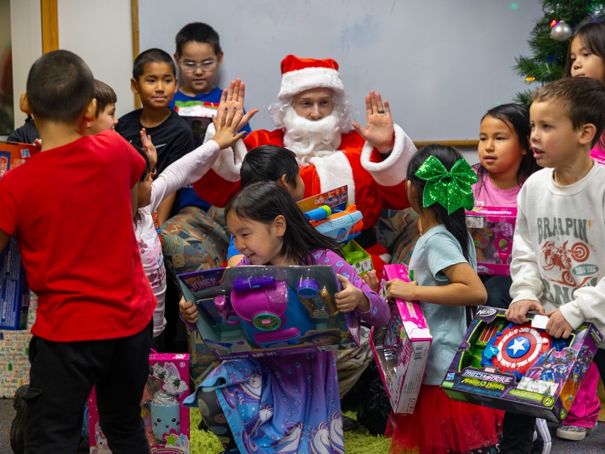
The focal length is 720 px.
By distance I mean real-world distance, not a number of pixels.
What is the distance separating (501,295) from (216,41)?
78.7 inches

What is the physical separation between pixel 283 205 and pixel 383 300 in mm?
428

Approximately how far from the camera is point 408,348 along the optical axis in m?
2.10

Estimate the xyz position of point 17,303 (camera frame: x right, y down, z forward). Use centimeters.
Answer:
(-80, 22, 202)

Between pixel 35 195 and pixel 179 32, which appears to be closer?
pixel 35 195

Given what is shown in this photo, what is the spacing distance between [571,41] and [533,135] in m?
1.05

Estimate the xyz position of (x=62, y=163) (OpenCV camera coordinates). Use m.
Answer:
(-0.59, -0.16, 1.77)

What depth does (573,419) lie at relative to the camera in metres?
2.71

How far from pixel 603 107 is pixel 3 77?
3239mm

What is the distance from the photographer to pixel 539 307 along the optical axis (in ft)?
6.76

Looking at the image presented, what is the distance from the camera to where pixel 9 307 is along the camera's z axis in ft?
6.64

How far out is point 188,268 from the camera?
10.3 ft

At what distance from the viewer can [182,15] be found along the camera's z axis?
387cm

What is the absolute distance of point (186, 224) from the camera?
3.30 metres

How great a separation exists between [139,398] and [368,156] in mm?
1640

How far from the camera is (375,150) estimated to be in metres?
3.28

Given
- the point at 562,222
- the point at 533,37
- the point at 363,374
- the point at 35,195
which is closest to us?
the point at 35,195

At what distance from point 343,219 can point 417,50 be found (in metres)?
1.70

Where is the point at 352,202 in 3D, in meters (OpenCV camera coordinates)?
(0.23, -0.11, 3.31)

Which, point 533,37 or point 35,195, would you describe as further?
point 533,37

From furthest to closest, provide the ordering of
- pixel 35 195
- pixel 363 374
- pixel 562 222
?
pixel 363 374 → pixel 562 222 → pixel 35 195

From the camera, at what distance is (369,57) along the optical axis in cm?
391
